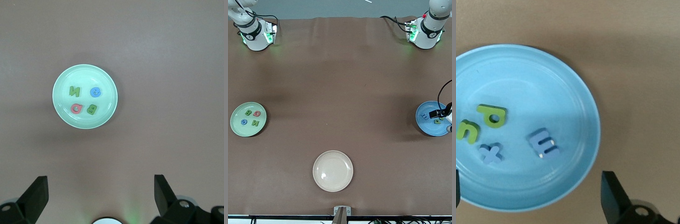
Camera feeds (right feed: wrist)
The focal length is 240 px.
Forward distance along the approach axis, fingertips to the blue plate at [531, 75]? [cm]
10.9
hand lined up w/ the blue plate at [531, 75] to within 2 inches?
Nope
